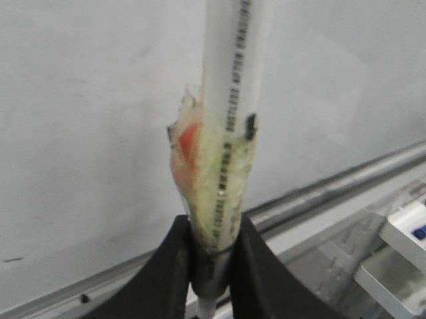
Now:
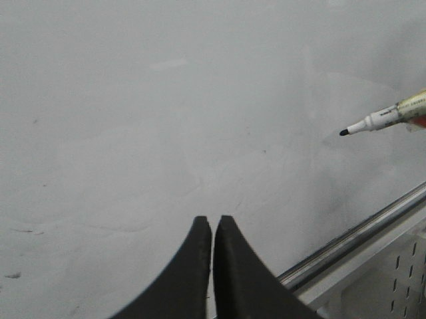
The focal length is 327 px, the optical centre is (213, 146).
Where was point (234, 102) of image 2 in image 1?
out of view
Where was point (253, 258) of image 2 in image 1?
on the gripper
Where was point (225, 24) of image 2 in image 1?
out of view
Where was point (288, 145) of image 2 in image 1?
out of view
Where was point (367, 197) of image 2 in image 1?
[357, 137]
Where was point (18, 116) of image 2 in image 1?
out of view
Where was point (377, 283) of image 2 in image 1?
[317, 259]
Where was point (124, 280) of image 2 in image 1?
out of view
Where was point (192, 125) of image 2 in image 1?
out of view
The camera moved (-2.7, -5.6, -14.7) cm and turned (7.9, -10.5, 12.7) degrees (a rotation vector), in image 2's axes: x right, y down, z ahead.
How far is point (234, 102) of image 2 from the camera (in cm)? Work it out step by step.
Match in image 1: out of view, so can't triangulate
Depth ~ 22.3 cm
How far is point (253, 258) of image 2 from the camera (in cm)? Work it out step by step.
Match in image 1: it moves with the camera, so can't triangulate
Depth ~ 8.4 cm
